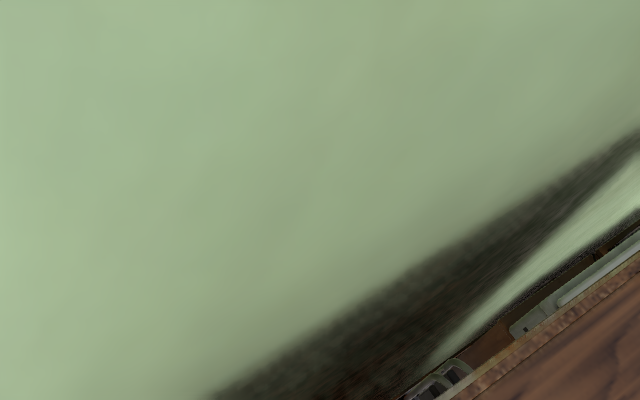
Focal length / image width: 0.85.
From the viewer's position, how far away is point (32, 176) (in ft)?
0.397

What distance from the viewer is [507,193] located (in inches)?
16.51

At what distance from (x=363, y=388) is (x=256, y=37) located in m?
0.984

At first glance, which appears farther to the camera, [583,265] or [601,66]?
[583,265]

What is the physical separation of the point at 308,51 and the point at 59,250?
0.086 meters

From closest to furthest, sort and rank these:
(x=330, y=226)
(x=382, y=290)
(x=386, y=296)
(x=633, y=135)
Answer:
(x=330, y=226), (x=382, y=290), (x=386, y=296), (x=633, y=135)

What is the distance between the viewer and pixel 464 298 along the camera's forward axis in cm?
82.1

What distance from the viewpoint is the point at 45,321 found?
172 mm

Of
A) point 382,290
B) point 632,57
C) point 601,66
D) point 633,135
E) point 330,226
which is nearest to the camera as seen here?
point 330,226

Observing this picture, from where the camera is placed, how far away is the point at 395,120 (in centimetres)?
20.5

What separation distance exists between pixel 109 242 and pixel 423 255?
29.7cm

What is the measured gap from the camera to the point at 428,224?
0.354m

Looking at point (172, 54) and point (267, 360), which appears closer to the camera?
point (172, 54)

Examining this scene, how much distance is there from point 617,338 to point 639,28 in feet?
0.705

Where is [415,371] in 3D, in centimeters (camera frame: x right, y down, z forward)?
(27.7, 49.8, 158.1)

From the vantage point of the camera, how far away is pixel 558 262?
4.811ft

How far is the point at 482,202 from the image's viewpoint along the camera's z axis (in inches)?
15.53

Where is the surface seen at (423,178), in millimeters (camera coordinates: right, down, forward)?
(53, -11, 277)

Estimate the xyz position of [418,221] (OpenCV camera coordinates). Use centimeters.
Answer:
(6.1, 1.3, 33.5)

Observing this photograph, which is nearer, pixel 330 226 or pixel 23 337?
pixel 23 337

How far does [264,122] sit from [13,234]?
7.0cm

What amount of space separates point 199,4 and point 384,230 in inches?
8.44

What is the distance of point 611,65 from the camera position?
1.026ft
